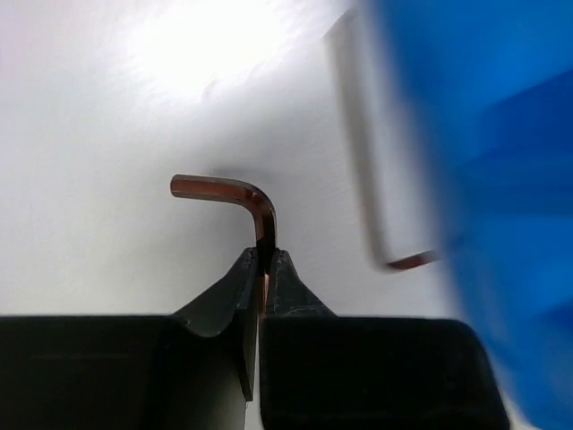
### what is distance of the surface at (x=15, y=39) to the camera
15.4 cm

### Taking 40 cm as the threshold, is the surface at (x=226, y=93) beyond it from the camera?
No

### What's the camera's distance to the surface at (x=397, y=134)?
18.7 cm

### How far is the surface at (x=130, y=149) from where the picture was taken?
17.6 cm

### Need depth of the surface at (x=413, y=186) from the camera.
19.9 cm

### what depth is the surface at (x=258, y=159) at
18.4 cm

